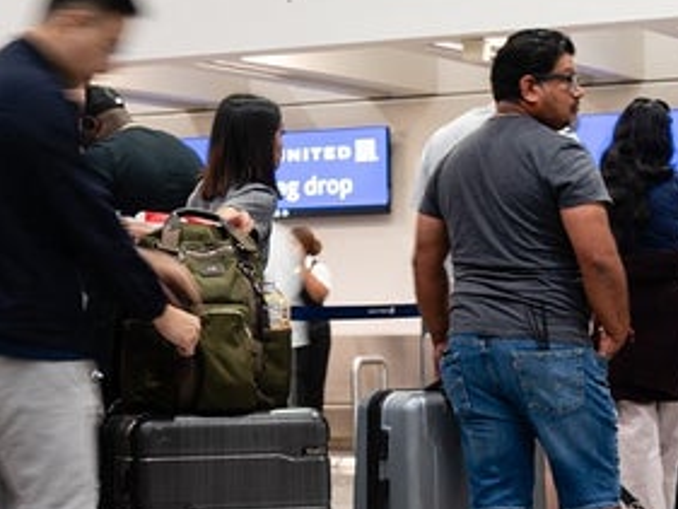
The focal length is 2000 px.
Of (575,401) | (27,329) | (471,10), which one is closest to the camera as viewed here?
(27,329)

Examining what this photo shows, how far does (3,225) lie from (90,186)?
7.6 inches

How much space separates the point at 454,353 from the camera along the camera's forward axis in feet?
17.5

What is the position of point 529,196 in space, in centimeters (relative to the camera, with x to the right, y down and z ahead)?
(50, -15, 527)

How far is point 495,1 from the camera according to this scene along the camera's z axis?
1073 centimetres

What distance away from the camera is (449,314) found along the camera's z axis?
5463 mm

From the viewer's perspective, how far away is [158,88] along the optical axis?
50.3 feet

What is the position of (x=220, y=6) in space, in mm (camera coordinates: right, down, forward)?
(-673, -1419, 11653)

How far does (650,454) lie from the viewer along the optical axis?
20.6 feet

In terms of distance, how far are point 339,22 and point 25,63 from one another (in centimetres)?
713

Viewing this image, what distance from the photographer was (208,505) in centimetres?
454

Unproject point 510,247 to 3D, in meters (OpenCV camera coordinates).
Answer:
(0.45, -0.02, 5.27)

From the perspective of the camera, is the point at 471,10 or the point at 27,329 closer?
the point at 27,329

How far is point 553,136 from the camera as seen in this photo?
17.4 ft

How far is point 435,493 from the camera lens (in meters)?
5.52

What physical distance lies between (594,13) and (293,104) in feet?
22.5

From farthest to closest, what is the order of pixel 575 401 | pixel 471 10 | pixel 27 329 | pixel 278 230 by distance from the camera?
pixel 471 10 → pixel 278 230 → pixel 575 401 → pixel 27 329

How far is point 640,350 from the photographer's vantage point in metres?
6.21

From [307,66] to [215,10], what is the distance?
3.44m

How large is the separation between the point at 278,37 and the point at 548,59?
6.16m

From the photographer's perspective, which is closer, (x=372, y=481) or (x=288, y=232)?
(x=372, y=481)

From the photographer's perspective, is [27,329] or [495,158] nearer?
[27,329]

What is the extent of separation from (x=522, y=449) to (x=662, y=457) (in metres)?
1.20
